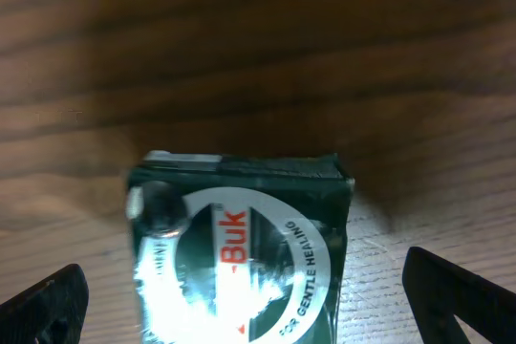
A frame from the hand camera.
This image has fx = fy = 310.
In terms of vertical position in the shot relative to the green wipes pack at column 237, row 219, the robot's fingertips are further down.
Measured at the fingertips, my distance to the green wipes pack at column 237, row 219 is 0.025 m.
